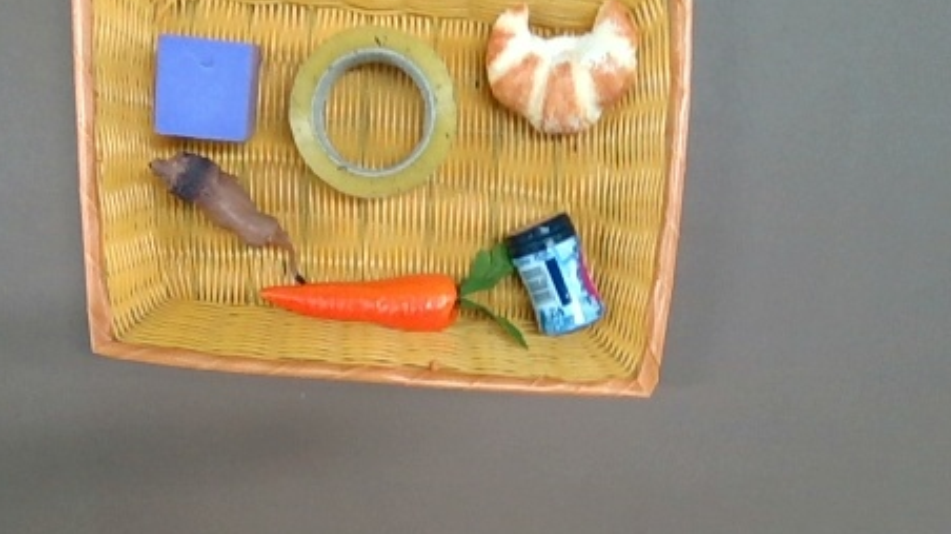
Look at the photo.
If the tape were set centered on the purple block located at <203, 74>, would some of the purple block located at <203, 74> still show around it when seen from above?
Answer:
no
After the wrist spins the camera half a turn around its viewing axis, where would the purple block located at <203, 74> be relative to the tape: left or right?
Answer:
right
Sweeping your eyes left to right across the picture, which one do you see second, the croissant or the purple block located at <203, 74>?
Answer:
the croissant
If I want to set a napkin beside the tape on the side facing the croissant, which side of the tape is that in the image, right or left?
Answer:
right
Which direction, left or right, would you tug the yellow tray located at <175, 284> to get it nearer the middle of the image?
Answer:
right
